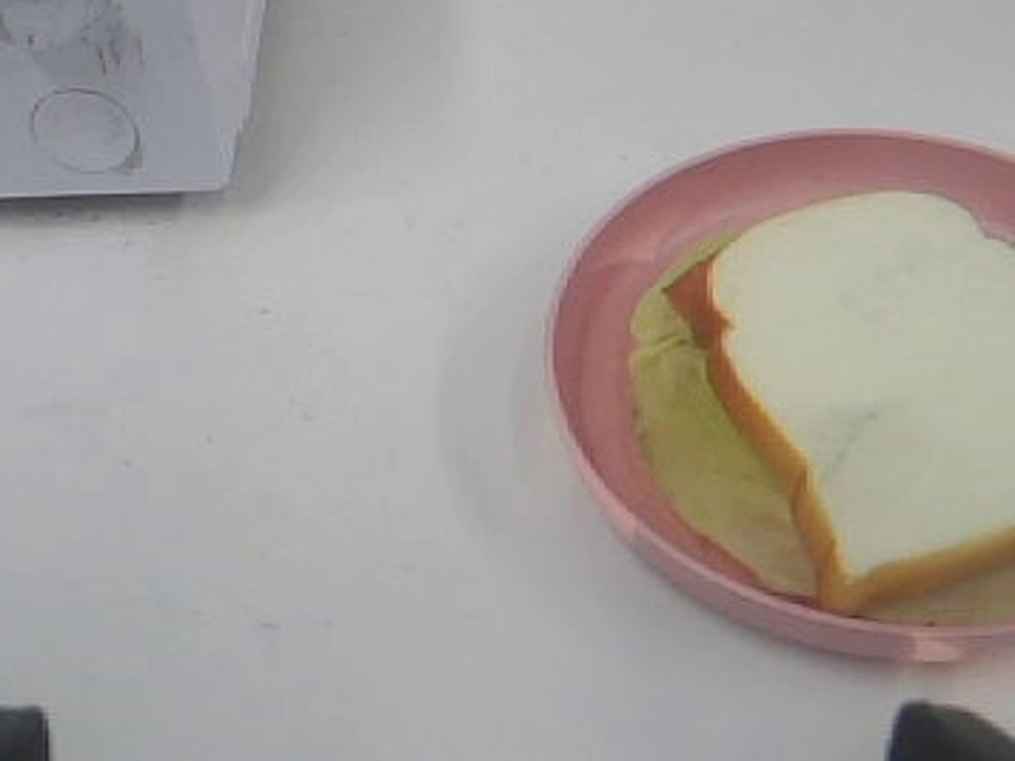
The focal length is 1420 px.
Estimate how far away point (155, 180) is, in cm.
51.4
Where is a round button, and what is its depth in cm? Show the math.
Location: (84, 129)
Edge pixels: (32, 131), (135, 131)
Span in pixels = 135 - 32 = 103 px
Real span ≈ 3.5 cm
Depth = focal length × real span / span in pixels = 1420 × 3.5 / 103 = 48.3 cm
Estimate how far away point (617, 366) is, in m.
0.46
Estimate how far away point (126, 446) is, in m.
0.47
